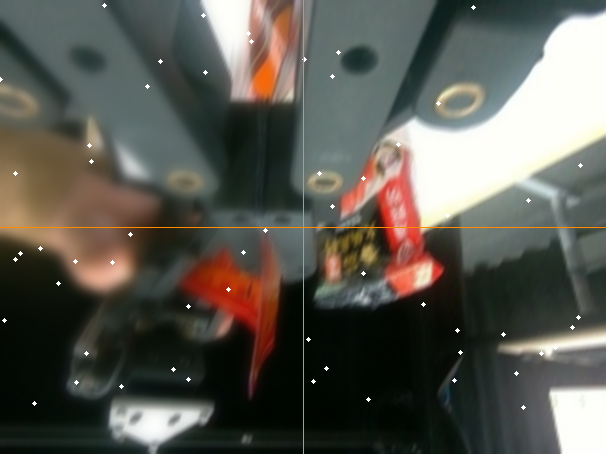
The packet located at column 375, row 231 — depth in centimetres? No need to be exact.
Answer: About 45 centimetres.
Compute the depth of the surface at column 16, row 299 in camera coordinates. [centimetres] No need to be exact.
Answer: It's roughly 92 centimetres from the lens.
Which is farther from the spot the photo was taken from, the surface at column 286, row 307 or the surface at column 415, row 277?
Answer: The surface at column 286, row 307 is deeper.
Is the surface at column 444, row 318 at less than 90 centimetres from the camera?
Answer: Nope.
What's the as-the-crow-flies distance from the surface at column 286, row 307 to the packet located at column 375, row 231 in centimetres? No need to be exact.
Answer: 93 centimetres
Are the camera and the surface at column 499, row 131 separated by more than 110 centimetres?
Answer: Nope.
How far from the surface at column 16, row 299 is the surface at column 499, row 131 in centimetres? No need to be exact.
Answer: Around 101 centimetres, point to point.
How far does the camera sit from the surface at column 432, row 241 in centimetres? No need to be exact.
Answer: Maybe 166 centimetres.
